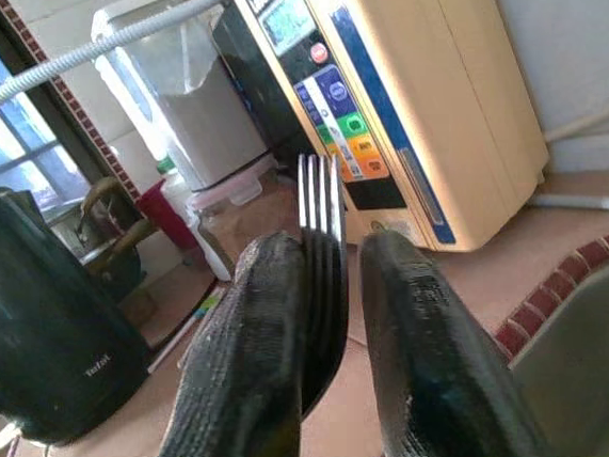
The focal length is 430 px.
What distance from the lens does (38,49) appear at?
0.769 meters

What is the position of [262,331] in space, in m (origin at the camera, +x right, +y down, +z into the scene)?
(-0.006, 0.015, 0.062)

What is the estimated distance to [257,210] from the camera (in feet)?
1.518

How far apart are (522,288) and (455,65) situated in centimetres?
17.0

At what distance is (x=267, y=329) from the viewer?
0.206ft

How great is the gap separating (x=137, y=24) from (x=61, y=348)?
0.328 metres

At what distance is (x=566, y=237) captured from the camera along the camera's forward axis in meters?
0.321

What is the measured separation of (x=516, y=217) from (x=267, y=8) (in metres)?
0.281

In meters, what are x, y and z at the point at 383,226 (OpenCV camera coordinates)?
(0.072, -0.002, 0.390)

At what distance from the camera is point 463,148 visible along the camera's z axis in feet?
1.035

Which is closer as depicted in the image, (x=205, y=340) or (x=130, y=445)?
(x=205, y=340)

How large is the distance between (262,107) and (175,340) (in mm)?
299

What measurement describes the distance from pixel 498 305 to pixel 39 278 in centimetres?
42.8

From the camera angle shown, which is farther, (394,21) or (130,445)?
(130,445)

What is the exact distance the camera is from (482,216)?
327 mm

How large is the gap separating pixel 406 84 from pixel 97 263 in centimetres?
50.5

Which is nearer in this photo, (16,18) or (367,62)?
(367,62)

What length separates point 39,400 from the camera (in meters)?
0.422

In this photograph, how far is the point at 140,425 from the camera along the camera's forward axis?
0.415 m

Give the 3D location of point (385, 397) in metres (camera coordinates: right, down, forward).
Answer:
(0.013, 0.028, 0.070)

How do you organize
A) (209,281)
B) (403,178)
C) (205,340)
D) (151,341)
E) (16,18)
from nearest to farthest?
(205,340) → (403,178) → (151,341) → (209,281) → (16,18)

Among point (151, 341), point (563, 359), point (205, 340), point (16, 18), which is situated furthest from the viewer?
point (16, 18)

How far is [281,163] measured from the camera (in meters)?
0.493
